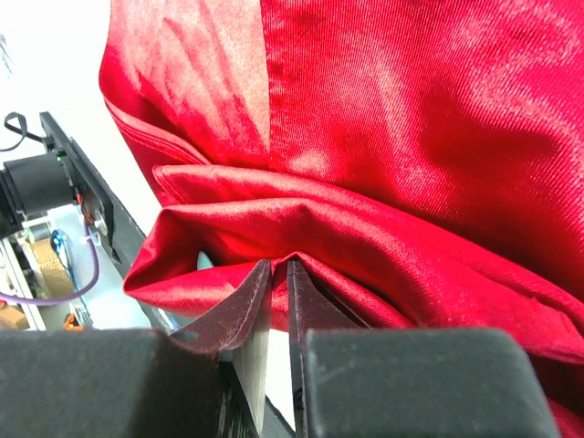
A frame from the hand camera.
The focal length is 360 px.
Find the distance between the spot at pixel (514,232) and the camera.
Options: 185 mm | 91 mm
91 mm

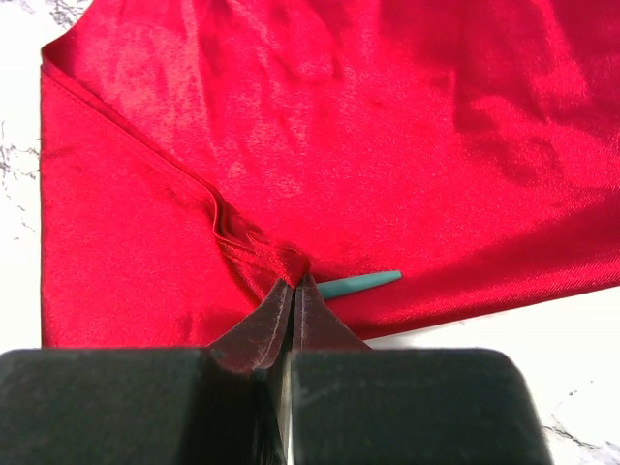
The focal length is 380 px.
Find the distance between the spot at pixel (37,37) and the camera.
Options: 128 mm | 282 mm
282 mm

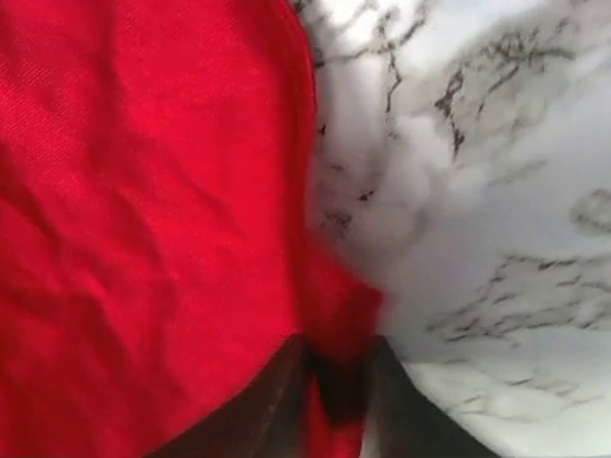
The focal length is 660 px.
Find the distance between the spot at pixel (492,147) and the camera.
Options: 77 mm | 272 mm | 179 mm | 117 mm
117 mm

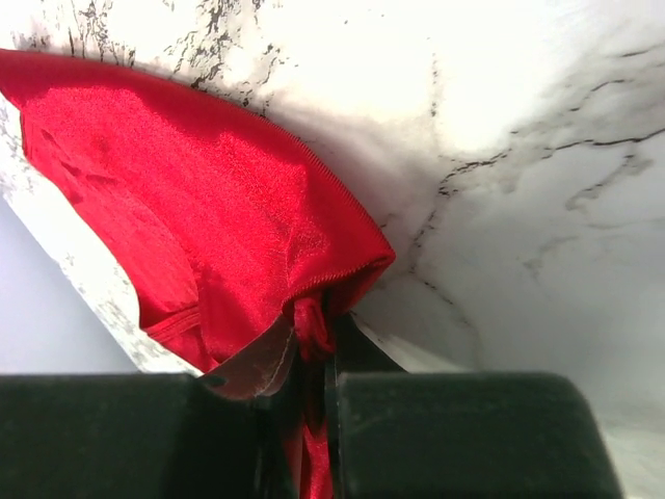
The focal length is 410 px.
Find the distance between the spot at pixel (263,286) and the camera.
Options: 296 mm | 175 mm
175 mm

